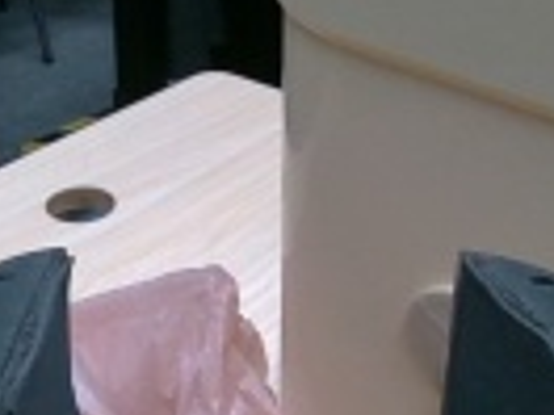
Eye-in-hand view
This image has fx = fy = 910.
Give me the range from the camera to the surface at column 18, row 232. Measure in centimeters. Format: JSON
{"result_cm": 61.2}
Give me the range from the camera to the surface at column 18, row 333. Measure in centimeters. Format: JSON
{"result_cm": 8.6}
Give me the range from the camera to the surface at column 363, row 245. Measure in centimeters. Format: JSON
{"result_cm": 19.6}
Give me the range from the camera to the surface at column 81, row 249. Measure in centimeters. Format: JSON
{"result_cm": 60.0}
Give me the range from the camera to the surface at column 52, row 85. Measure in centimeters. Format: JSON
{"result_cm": 228.2}
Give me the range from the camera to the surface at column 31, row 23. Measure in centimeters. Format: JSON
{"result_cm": 261.7}
